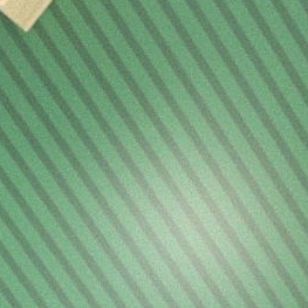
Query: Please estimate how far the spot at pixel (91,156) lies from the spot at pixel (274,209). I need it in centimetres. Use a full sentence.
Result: The spot at pixel (274,209) lies at a distance from the spot at pixel (91,156) of about 9 centimetres.
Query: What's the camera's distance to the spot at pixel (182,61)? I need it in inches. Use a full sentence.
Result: From where the picture was taken, the spot at pixel (182,61) is about 9 inches away.
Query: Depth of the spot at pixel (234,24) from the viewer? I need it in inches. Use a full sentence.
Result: Relative to the camera, the spot at pixel (234,24) sits at a depth of 9 inches.
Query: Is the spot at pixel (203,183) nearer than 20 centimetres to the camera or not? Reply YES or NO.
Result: NO
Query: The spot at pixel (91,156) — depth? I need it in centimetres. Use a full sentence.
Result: The spot at pixel (91,156) is at a depth of 23 centimetres.
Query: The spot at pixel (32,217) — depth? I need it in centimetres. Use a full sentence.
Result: The range from the camera to the spot at pixel (32,217) is 23 centimetres.
